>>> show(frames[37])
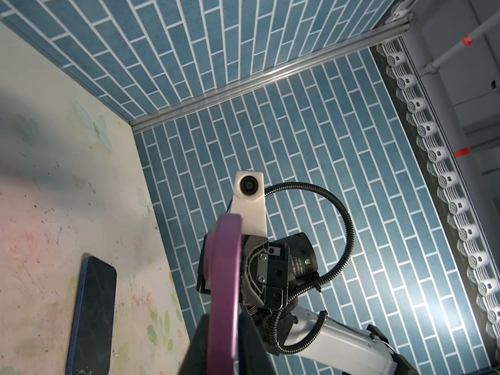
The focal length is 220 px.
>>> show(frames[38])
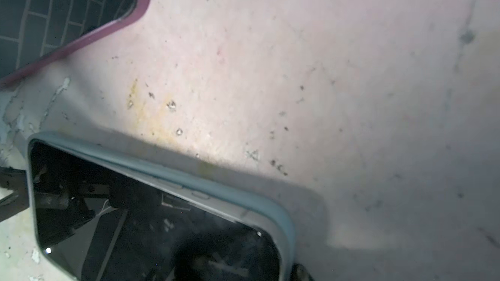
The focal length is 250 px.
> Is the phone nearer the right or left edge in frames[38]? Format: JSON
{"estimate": "left"}
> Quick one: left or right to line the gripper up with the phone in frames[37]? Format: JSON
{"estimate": "left"}
